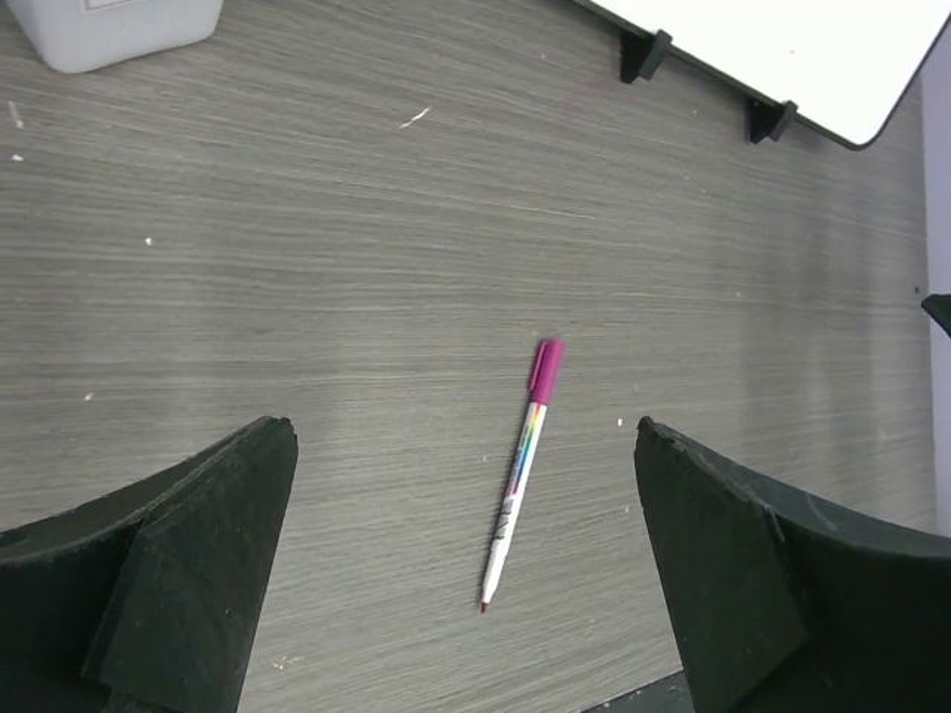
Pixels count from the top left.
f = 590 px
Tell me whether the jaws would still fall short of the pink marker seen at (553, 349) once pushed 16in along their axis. no
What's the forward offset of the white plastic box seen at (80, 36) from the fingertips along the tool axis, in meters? 0.155
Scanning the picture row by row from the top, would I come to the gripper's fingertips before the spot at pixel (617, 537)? yes
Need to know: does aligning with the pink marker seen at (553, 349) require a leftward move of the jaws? no
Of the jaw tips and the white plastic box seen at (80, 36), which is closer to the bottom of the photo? the jaw tips
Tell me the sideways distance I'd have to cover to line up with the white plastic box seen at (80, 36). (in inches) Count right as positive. -5.8
